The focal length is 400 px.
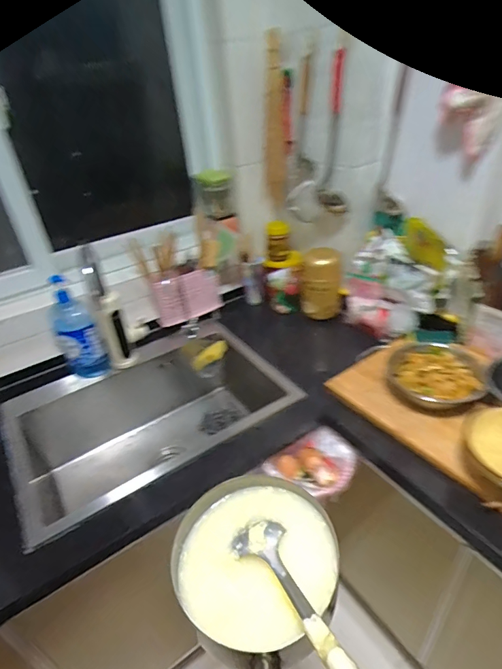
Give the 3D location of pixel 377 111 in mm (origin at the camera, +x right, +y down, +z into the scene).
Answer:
(294, -519, 919)

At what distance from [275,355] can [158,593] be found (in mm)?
683

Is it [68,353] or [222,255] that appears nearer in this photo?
[68,353]

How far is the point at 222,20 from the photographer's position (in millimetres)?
952

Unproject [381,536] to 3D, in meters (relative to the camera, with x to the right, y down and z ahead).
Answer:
(0.453, 0.702, 1.378)

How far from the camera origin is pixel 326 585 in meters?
0.425

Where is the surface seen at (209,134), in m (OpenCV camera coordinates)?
(-0.112, -0.544, 1.080)

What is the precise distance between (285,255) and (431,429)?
641 millimetres

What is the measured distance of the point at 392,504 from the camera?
138.9 centimetres

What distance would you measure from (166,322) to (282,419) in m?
0.435

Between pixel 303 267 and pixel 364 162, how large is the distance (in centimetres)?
29.7

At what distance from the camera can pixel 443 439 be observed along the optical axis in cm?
72.3

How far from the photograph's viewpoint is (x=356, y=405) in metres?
0.821

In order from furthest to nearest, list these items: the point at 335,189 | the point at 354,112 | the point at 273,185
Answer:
the point at 273,185, the point at 335,189, the point at 354,112

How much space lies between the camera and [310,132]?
3.306 feet

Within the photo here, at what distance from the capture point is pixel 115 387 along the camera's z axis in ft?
3.321

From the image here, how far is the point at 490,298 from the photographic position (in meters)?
0.867

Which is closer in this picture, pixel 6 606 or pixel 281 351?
pixel 6 606

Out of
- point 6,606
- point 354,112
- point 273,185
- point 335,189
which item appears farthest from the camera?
point 273,185

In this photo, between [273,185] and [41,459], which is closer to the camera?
[41,459]

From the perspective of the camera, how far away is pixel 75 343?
0.914 metres

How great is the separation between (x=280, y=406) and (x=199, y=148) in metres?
0.739

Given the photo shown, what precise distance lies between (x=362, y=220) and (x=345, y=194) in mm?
87
